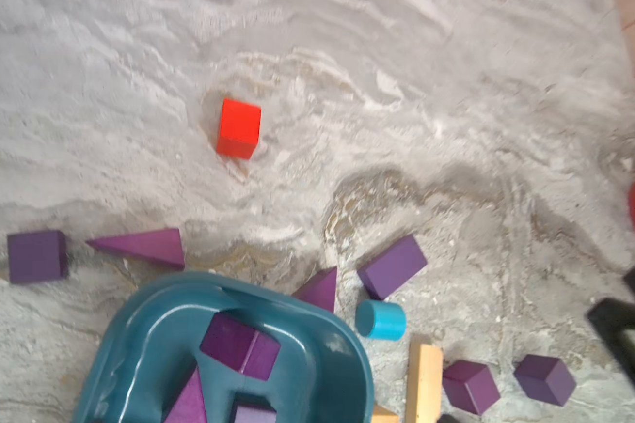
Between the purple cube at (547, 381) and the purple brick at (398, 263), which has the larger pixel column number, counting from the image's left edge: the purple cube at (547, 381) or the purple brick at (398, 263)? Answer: the purple cube
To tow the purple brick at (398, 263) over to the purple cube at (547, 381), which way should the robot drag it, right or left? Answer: right
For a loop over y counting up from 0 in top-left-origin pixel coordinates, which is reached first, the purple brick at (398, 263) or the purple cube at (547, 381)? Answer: the purple brick
